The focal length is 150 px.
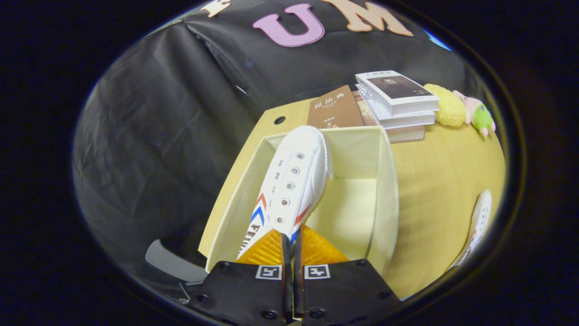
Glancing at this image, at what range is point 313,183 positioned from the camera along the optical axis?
137 millimetres

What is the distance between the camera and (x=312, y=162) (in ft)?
0.470

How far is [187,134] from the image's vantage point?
552 mm

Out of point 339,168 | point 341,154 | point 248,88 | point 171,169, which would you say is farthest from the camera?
point 248,88

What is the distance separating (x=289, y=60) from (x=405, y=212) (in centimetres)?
83.7

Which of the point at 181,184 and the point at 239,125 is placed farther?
the point at 239,125

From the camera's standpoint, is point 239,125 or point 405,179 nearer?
point 405,179

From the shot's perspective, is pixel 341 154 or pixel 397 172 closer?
pixel 341 154

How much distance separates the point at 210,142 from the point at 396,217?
0.780m

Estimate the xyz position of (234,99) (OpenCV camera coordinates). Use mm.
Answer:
(-340, -459, 722)

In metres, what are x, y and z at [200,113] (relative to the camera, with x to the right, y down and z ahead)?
(-0.464, -0.317, 0.587)

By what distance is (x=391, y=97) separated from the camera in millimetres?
252

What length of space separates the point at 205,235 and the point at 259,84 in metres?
0.900

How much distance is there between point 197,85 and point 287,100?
1.752ft

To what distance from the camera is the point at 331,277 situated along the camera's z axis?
0.184 feet

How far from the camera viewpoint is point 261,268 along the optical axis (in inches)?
2.55

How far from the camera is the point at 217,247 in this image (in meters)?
0.154

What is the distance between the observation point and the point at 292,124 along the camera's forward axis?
54.9 cm

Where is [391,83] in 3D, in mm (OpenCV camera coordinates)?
(284, -285, 287)

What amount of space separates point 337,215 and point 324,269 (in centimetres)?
22.2

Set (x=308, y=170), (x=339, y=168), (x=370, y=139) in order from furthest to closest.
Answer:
(x=339, y=168) → (x=370, y=139) → (x=308, y=170)

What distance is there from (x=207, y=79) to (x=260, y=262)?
90.0 centimetres

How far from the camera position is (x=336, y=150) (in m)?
0.222
